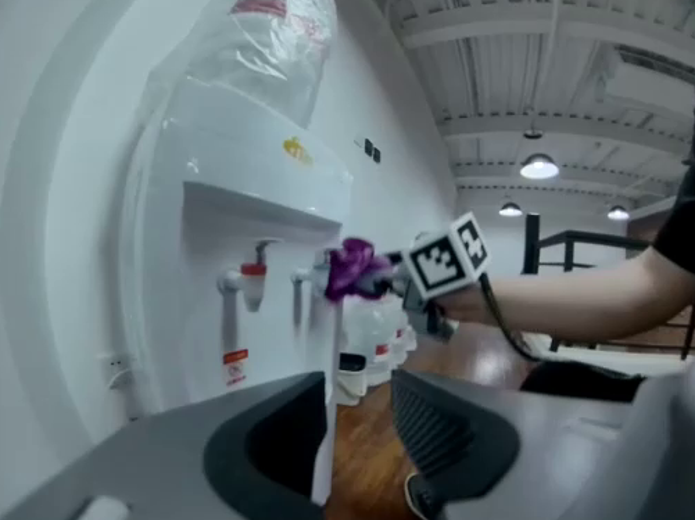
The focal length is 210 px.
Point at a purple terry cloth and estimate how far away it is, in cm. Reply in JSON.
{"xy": [354, 262], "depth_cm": 30.9}
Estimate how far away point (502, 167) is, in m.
3.642
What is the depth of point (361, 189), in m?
1.195
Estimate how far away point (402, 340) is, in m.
1.260
